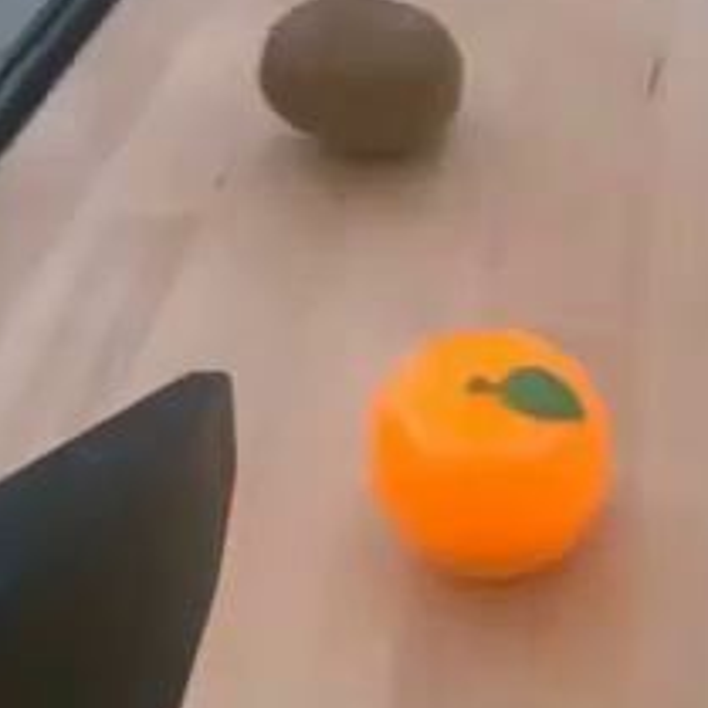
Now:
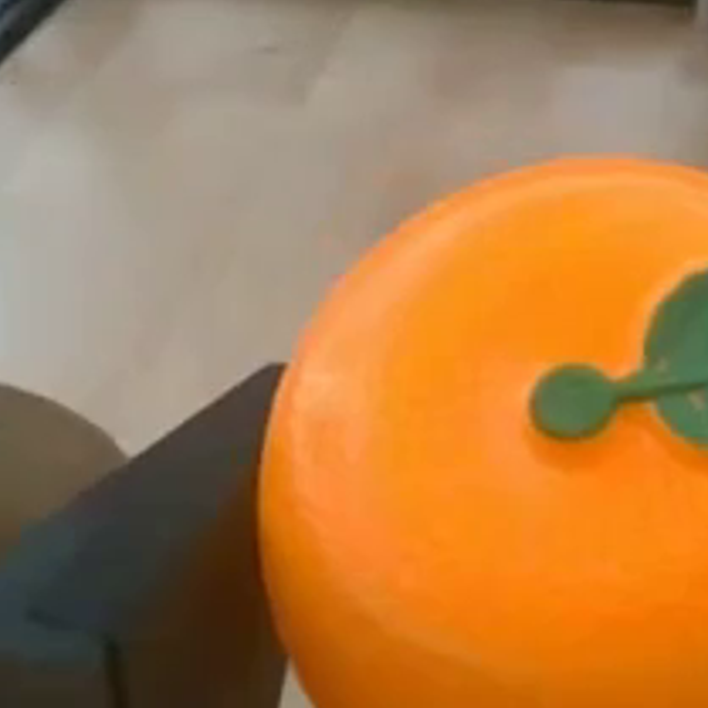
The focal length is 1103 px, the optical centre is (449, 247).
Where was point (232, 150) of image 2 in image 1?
out of view
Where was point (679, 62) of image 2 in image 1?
out of view
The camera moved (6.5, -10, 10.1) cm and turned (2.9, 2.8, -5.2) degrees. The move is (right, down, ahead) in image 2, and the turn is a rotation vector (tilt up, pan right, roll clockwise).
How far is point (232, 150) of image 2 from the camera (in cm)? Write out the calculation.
Match in image 1: out of view, so can't triangulate
Depth ~ 41.5 cm
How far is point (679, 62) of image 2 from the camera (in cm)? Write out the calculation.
Match in image 1: out of view, so can't triangulate
Depth ~ 45.7 cm
